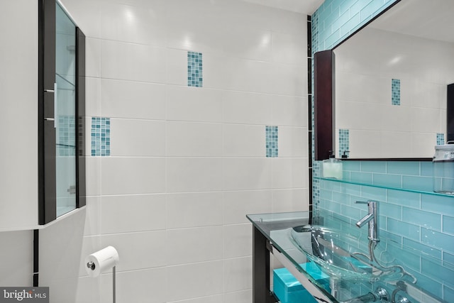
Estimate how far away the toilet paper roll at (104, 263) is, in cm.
122.3
